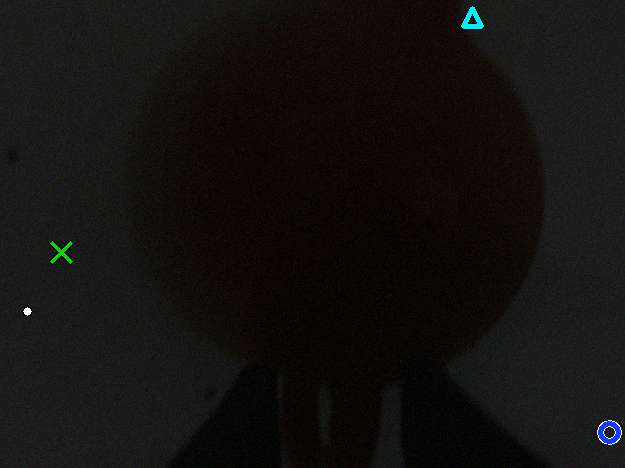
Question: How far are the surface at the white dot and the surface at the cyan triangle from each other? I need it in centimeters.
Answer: It's about 15.4 cm.

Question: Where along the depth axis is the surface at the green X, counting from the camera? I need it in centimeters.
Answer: Its depth is about 15.9 cm.

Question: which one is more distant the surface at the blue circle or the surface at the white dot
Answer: I'd go with the surface at the blue circle.

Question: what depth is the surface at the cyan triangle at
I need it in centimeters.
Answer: Depth: 18.5 cm.

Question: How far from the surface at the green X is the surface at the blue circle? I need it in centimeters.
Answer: Approximately 19.8 cm.

